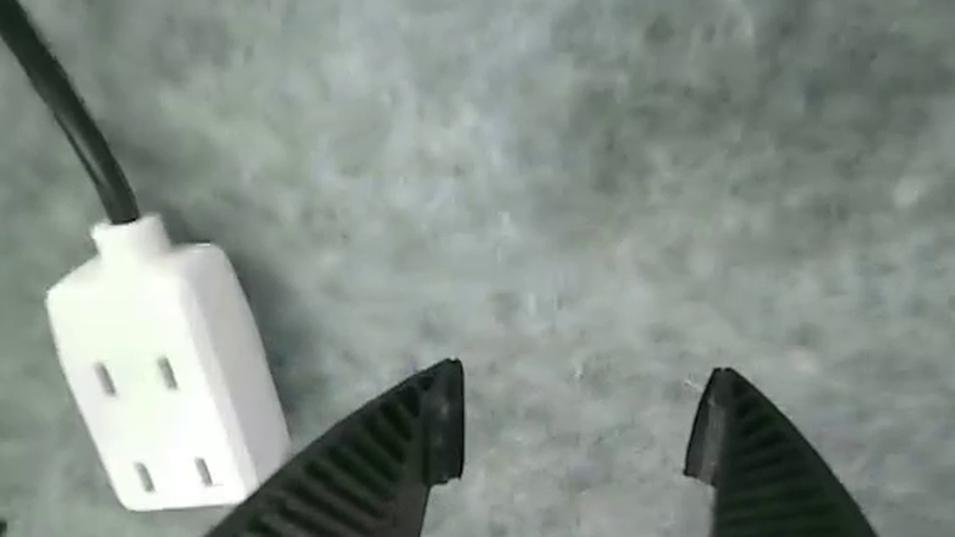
> Roughly how long would you say the plug seen at (160,346) is? Tell me briefly.
Roughly 0.057 meters at its longest.
